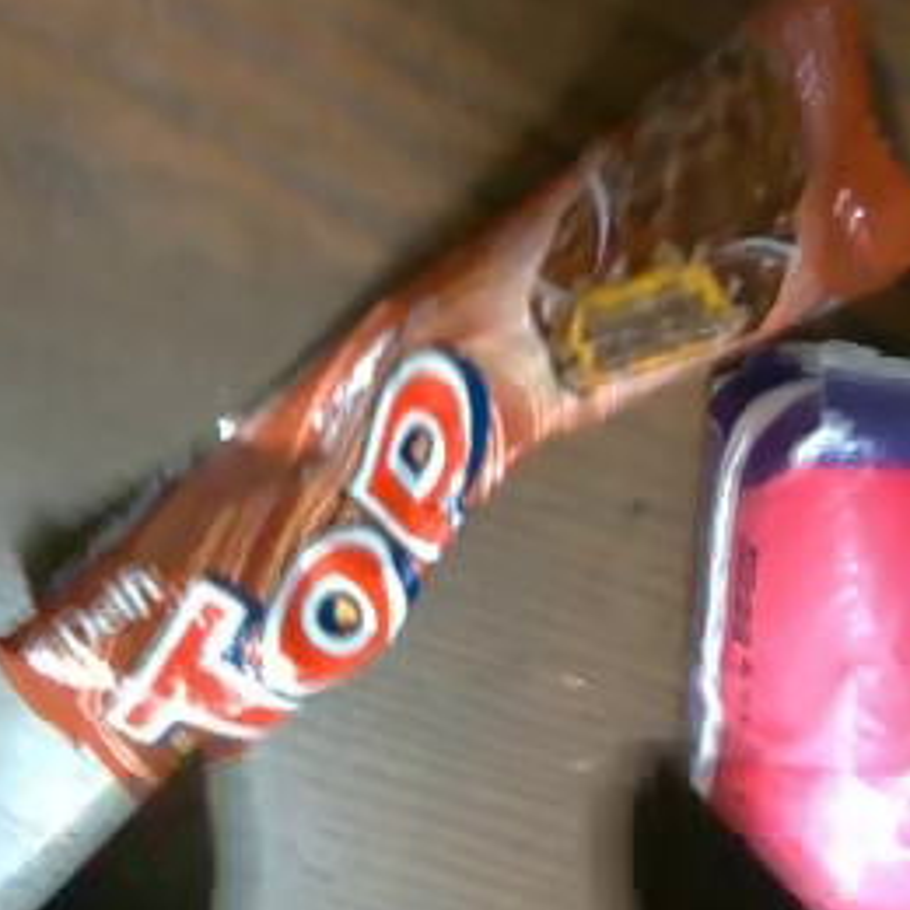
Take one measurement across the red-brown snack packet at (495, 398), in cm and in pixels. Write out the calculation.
Actual size: about 17.0 cm
Opposite edges: (63, 732), (870, 110)
Size in the image = sqrt((870 - 63)^2 + (732 - 110)^2) = 1019 px
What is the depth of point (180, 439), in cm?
20.3
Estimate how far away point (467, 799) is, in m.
0.22
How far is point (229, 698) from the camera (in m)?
0.19
